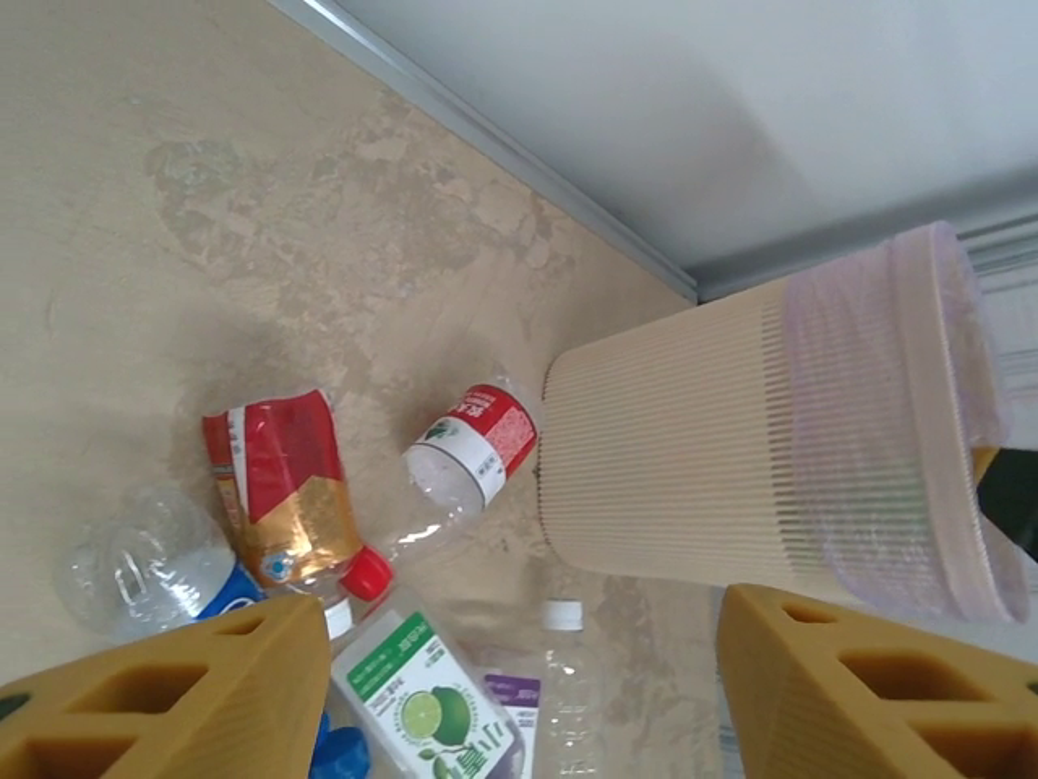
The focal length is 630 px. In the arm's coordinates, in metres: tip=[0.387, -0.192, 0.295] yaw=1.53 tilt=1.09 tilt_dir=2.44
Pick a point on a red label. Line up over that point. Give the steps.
Red label: pixel (488, 409)
Where the gripper would land: (15, 596)
Error right in the picture: about 0.218 m
Error up in the picture: about 0.119 m
Picture right, in the arm's axes = (cos(yaw), sin(yaw)) = (cos(1.53), sin(1.53)) = (0.041, 0.999)
Picture up, in the arm's axes = (-sin(yaw), cos(yaw)) = (-0.999, 0.041)
Move = error right * picture right + error up * picture up = 0.218 * (0.041, 0.999) + 0.119 * (-0.999, 0.041) = (-0.110, 0.223) m
Goal = tip + move = (0.387, -0.192) + (-0.110, 0.223) = (0.277, 0.031) m
Distance to move = sqrt((-0.110)^2 + 0.223^2) = 0.249 m
Already lined up (within 0.02 m)? 0.249 >= 0.02, so no
